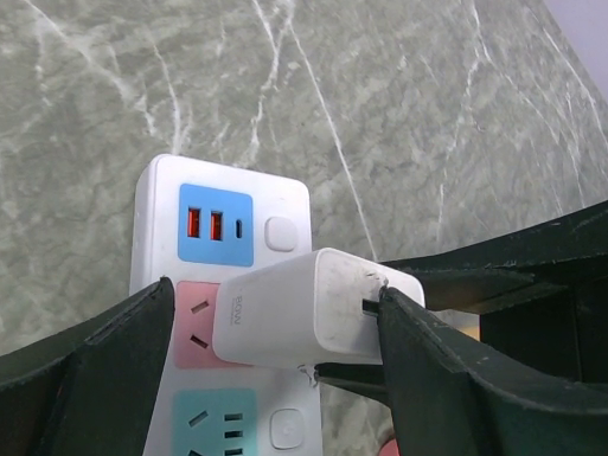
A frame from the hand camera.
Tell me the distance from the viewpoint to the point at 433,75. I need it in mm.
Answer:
373 mm
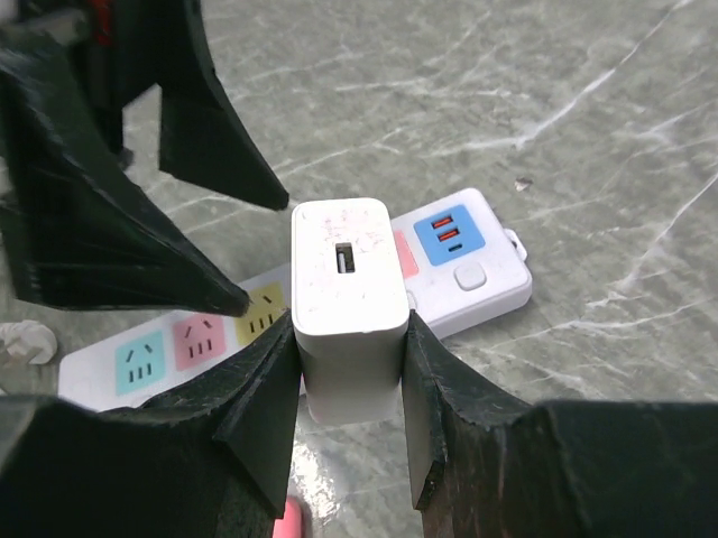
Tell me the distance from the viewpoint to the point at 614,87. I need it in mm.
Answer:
327 mm
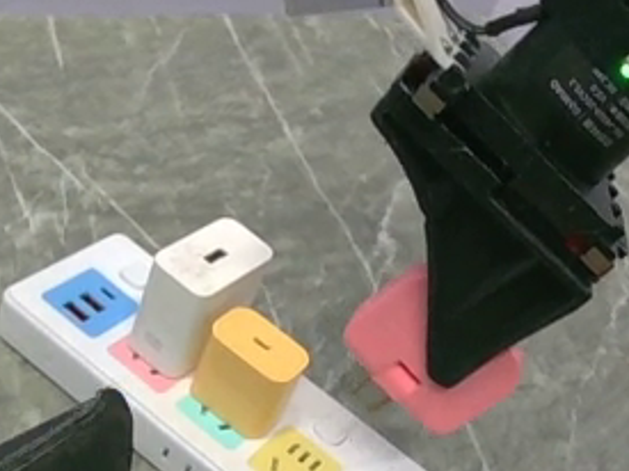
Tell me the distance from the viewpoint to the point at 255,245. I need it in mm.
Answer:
423 mm
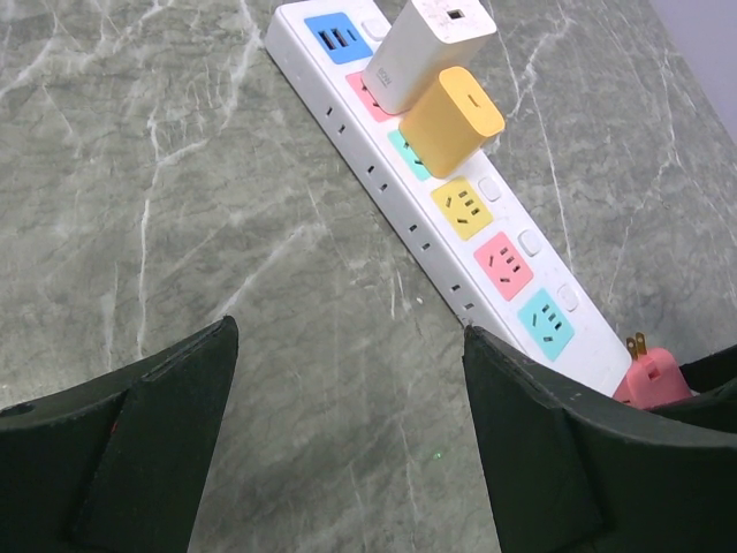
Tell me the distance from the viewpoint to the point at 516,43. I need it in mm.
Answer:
423 mm
